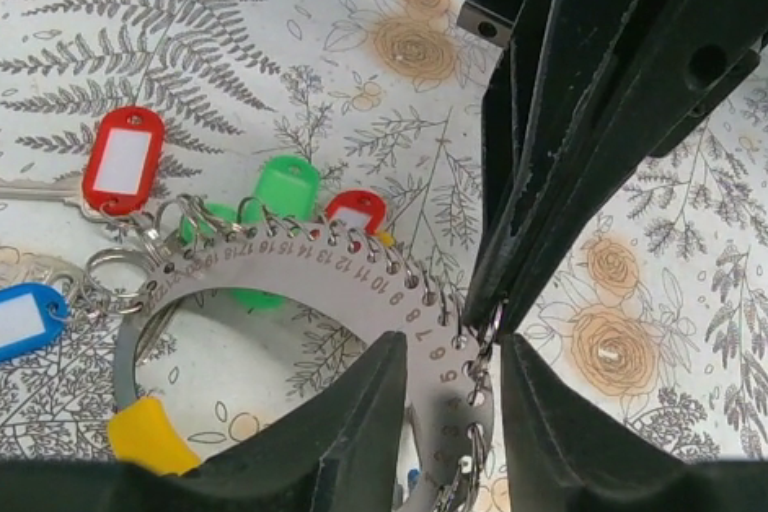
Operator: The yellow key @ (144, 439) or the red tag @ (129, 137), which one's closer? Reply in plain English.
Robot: Of the red tag @ (129, 137) and the yellow key @ (144, 439), nearest the camera position is the yellow key.
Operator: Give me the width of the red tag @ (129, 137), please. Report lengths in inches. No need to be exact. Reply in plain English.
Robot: To grasp the red tag @ (129, 137), the gripper must open about 1 inch.
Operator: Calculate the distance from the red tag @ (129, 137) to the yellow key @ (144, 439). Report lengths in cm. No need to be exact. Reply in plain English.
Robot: The direct distance between the red tag @ (129, 137) and the yellow key @ (144, 439) works out to 12 centimeters.
